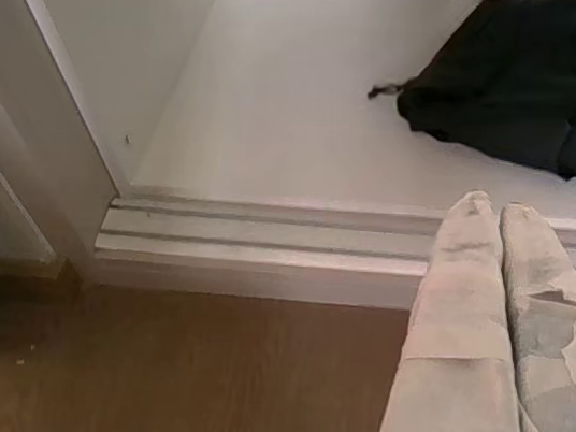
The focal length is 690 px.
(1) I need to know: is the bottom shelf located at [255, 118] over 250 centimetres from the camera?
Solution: no
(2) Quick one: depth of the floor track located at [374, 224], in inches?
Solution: 34.0
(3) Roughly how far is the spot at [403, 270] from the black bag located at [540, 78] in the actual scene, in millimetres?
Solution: 313
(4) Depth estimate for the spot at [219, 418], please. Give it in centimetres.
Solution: 80.5
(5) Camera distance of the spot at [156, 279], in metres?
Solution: 0.919
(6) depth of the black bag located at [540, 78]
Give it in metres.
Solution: 0.868
